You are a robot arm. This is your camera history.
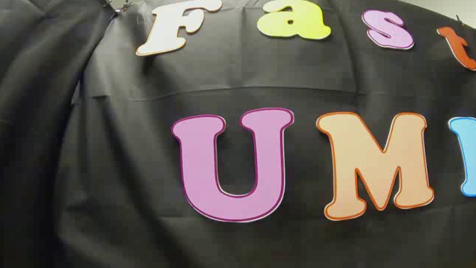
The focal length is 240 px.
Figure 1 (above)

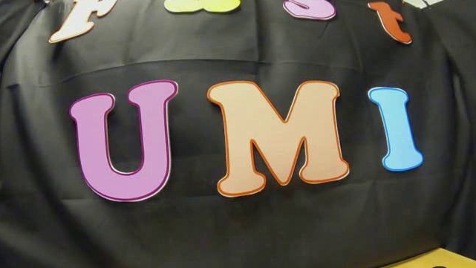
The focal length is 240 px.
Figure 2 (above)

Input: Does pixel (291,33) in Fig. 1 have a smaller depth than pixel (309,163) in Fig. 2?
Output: No.
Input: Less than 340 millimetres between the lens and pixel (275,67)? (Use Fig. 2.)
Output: No.
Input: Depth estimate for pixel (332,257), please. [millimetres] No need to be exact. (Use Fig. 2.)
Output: 523
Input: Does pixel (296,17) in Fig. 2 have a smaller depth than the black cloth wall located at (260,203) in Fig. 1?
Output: No.
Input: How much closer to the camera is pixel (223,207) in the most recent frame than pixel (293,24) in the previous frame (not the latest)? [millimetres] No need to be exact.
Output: 164
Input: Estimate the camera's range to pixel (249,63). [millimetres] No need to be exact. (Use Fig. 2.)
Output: 599
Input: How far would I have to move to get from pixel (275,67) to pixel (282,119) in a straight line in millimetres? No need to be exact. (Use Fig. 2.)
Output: 164
